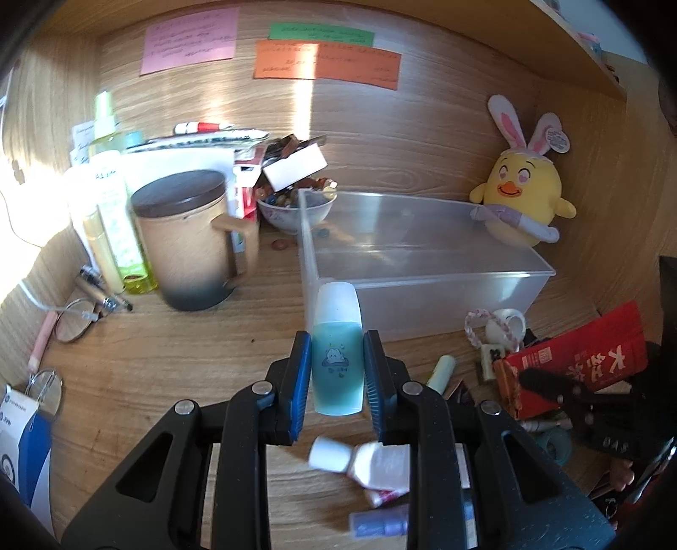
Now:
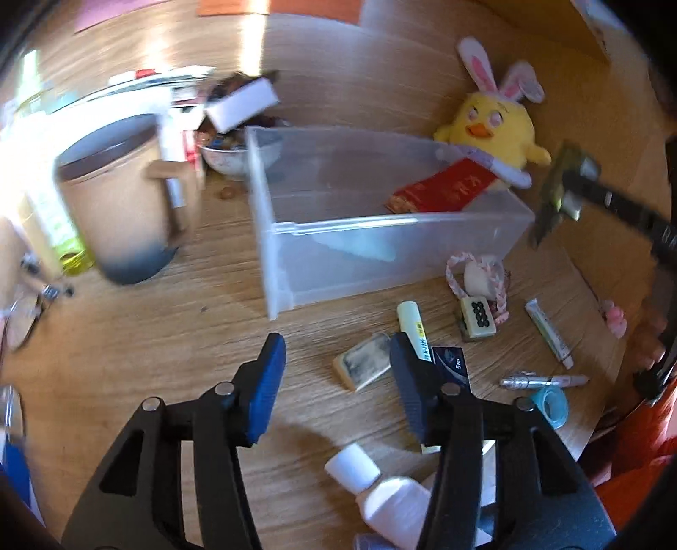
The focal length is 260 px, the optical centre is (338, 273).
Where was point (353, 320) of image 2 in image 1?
hidden
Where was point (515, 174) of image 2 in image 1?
[542, 230]
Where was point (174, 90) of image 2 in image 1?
[236, 151]
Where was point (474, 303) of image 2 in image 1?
[492, 351]
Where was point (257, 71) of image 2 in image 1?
[307, 133]
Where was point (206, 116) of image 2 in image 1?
[263, 174]
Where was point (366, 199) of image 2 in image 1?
[403, 257]
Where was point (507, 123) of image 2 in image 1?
[534, 179]
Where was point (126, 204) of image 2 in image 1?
[195, 246]
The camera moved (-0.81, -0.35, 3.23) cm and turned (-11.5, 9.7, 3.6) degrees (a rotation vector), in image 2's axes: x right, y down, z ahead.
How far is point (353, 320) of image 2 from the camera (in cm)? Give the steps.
Match in image 1: hidden, so can't triangulate
Depth by eye: about 18.1 cm
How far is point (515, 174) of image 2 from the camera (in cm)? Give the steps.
Match in image 1: (542, 230)
Lens distortion: too large to triangulate
Depth by eye: about 29.6 cm
